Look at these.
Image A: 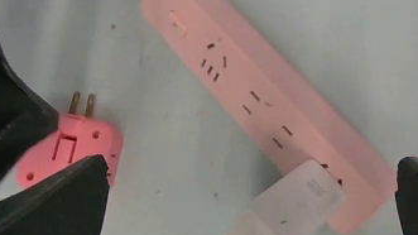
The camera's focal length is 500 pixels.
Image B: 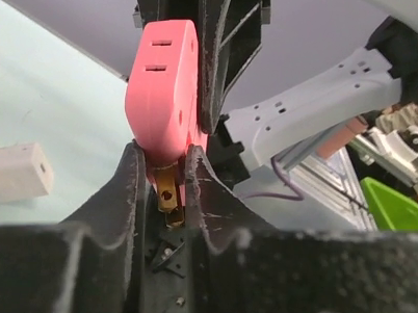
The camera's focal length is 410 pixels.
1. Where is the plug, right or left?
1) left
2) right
1)
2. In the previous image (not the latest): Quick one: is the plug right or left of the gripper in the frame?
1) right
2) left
1)
